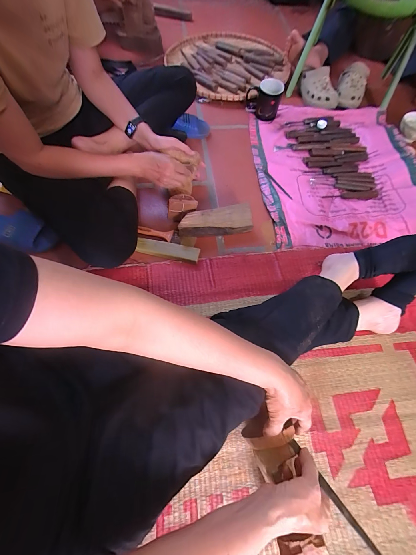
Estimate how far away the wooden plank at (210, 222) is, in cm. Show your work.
Opposite edges: (177, 226), (252, 216)
Physical size ~ 20.0 cm
Apparent size = sqrt((252 - 177)**2 + (226 - 216)**2) = 76 px
Focal length ~ 250 px
Depth = focal length * physical size / apparent size = 250 * 20.0 / 76 = 65.8 cm
